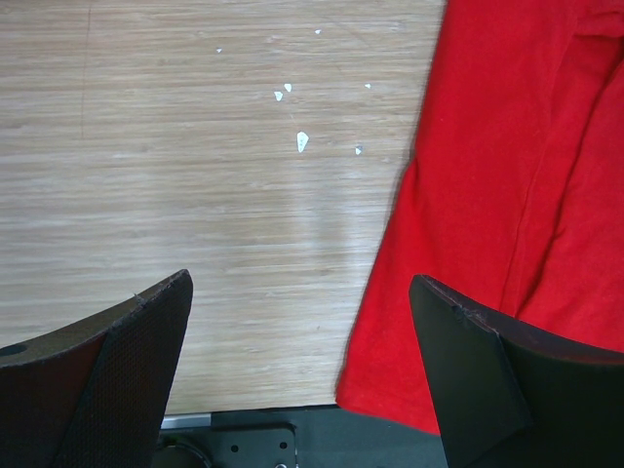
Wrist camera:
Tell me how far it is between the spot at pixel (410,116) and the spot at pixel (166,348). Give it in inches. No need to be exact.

11

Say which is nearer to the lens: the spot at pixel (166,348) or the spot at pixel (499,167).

spot at pixel (166,348)

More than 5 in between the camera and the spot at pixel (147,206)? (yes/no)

yes

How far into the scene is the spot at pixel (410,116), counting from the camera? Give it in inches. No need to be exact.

12

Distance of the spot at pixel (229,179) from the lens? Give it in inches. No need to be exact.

12

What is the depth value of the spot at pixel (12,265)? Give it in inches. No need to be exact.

12

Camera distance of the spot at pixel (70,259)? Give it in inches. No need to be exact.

12

